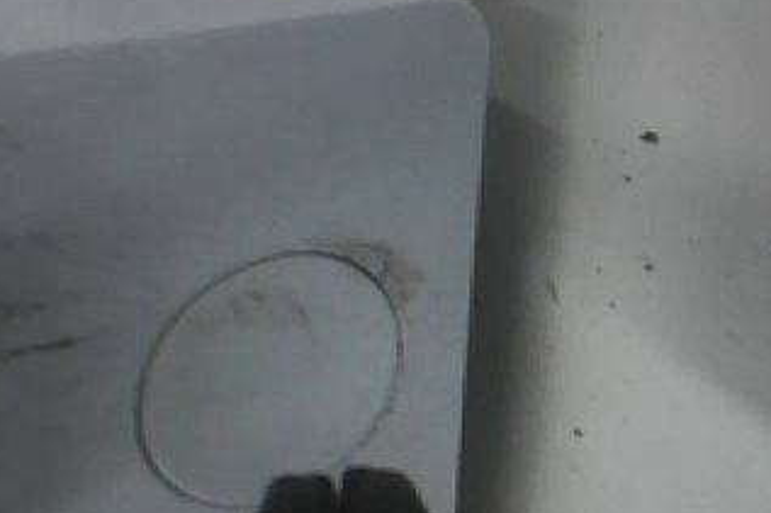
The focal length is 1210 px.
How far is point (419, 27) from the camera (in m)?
0.145
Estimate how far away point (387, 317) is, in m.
0.157
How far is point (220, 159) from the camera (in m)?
0.138
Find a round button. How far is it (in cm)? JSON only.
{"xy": [271, 375], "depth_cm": 15.2}
